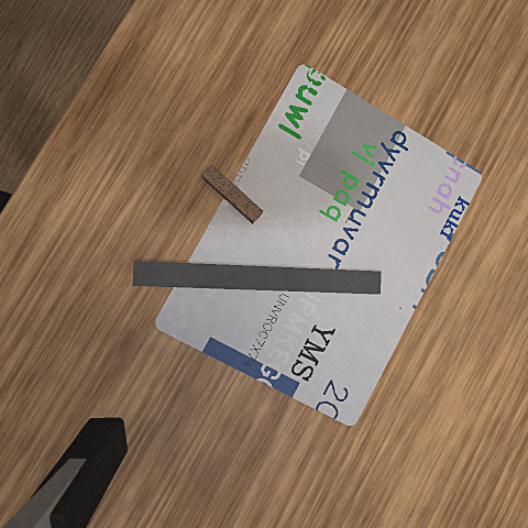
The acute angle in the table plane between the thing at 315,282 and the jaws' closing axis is 3°.
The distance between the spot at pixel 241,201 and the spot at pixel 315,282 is 10.1 cm.
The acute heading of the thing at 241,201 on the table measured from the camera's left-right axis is 42°.
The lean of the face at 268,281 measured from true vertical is 90°.
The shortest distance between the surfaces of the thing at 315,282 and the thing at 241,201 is 3.9 cm.
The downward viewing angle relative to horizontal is 87°.
